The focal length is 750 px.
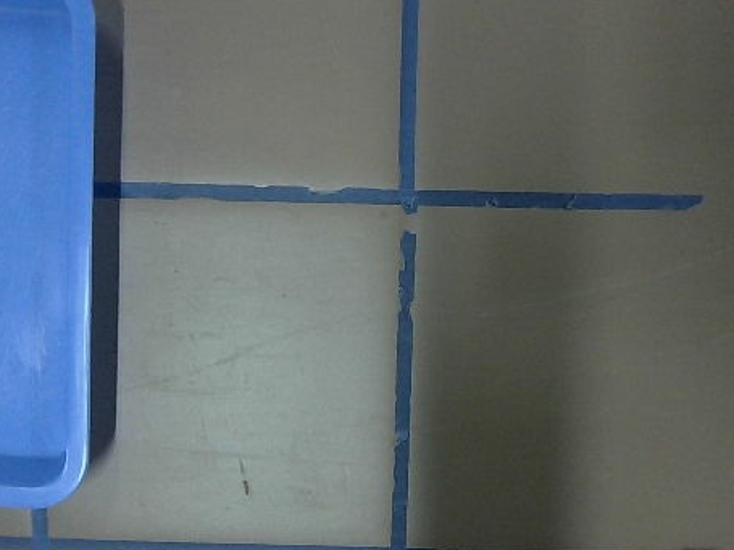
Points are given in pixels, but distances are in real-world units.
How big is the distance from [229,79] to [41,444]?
0.876ft

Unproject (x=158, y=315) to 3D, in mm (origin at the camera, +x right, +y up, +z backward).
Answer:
(-134, -26, -484)

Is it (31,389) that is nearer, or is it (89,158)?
(89,158)

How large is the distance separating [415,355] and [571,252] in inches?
4.70

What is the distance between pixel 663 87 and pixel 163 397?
0.37 m

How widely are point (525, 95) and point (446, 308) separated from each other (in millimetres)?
141

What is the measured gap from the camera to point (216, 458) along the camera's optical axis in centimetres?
49.2

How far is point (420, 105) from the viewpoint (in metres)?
0.47

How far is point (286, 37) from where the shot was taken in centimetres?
46.6

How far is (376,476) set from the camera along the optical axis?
0.49 m

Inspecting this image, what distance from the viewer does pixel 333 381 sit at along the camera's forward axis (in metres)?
0.48

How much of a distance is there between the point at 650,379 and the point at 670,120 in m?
0.17

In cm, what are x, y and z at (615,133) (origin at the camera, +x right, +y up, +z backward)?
(15.5, 8.8, -46.5)

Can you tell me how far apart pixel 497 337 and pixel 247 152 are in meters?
0.20

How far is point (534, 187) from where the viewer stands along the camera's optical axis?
0.47 m

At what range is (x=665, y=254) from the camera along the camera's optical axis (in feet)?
1.54

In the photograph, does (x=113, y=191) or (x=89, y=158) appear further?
(x=113, y=191)

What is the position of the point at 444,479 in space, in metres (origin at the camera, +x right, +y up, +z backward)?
(0.051, -0.135, -0.489)

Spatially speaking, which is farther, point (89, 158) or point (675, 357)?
point (675, 357)

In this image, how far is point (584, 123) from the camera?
465 millimetres

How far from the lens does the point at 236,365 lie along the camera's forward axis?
0.49 m
